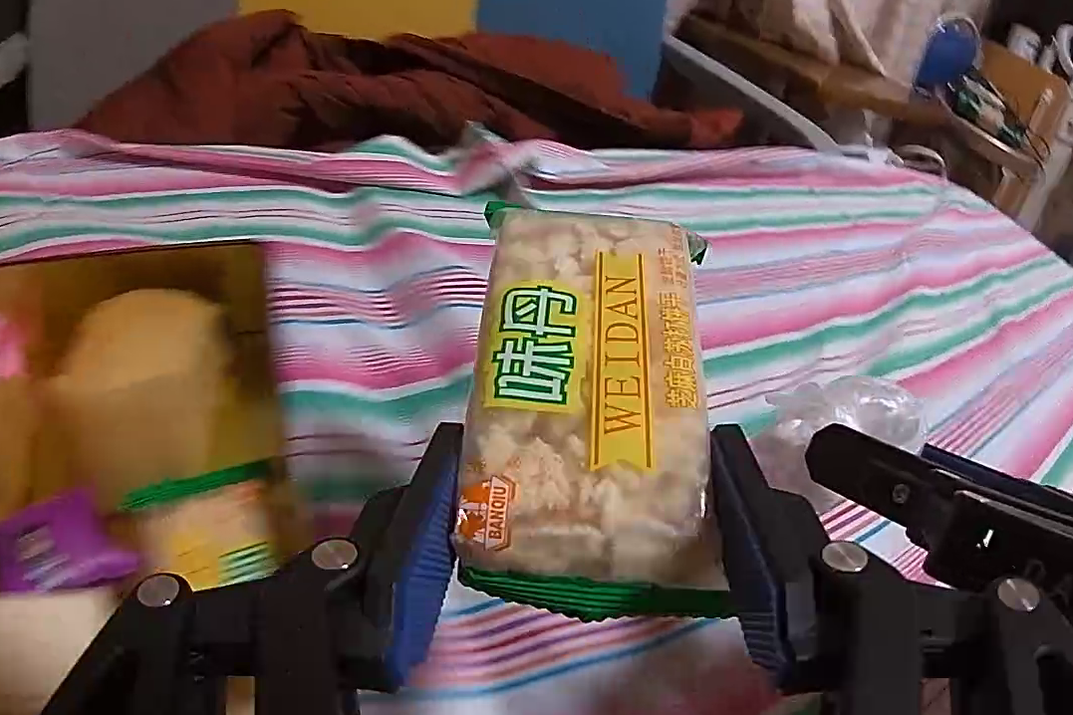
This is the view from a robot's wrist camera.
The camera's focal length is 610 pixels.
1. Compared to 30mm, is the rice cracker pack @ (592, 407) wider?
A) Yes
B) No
A
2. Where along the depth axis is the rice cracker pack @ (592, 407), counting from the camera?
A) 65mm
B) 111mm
B
